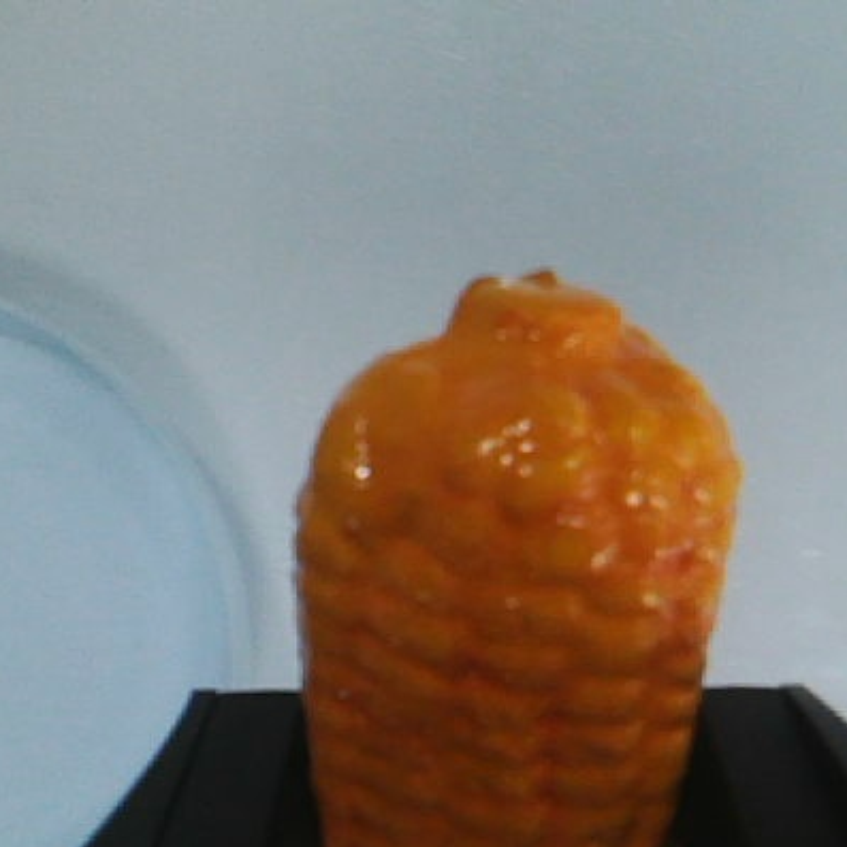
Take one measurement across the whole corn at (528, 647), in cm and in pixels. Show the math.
Actual size ≈ 3.8 cm
Edge pixels: (306, 647), (705, 647)
Apparent size = 705 − 306 = 399 px
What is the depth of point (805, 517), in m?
0.265
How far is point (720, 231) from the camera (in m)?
0.261
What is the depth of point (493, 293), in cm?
9.6
